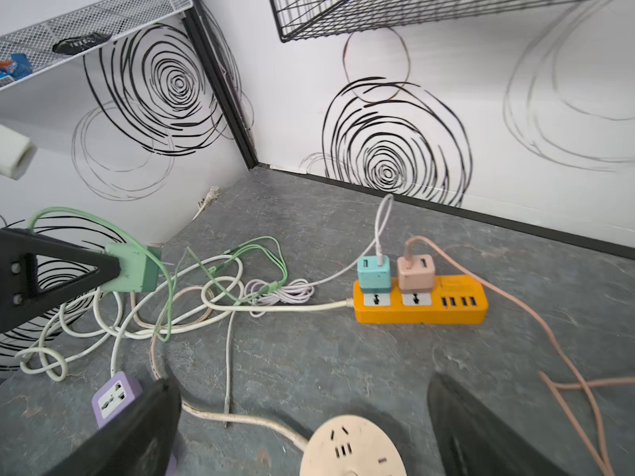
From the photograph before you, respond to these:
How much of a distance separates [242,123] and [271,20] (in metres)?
0.28

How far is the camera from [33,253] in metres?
0.19

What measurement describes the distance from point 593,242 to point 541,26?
0.913 ft

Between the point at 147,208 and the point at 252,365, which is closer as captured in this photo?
the point at 252,365

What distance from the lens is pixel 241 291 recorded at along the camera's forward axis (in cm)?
45.5

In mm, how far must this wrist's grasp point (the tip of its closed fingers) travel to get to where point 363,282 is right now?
267

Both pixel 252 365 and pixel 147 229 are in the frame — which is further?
pixel 147 229

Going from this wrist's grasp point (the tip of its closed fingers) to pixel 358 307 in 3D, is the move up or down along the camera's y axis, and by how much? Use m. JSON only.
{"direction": "down", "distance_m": 0.038}

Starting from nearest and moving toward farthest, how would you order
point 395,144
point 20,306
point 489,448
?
point 489,448
point 20,306
point 395,144

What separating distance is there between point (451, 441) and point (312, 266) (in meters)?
0.39

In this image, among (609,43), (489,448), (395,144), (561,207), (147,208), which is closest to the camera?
(489,448)

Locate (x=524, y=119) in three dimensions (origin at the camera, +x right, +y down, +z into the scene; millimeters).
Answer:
(278, -150, 376)

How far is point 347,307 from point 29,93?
0.64 m

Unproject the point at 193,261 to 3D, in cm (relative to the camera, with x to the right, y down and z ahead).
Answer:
(-26.4, 4.8, 54.6)

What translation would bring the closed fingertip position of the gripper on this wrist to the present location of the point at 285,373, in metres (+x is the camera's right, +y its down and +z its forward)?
(-0.038, 0.119, 0.260)

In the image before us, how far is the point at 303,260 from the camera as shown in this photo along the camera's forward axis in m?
0.48

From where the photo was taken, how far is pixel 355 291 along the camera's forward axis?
0.38 meters

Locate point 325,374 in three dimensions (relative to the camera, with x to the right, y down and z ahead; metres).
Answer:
(0.008, 0.163, 0.342)

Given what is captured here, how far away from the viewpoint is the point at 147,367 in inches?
15.96

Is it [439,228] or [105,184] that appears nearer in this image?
[439,228]

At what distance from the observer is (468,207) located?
19.58 inches

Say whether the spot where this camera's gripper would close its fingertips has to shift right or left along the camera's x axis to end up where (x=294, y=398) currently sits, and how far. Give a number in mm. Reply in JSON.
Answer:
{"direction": "left", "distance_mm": 23}

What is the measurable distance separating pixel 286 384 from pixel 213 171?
0.58m

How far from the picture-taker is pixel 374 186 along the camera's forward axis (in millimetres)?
603

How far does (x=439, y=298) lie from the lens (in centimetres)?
34.4

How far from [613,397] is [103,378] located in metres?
0.65

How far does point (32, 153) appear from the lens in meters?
0.19
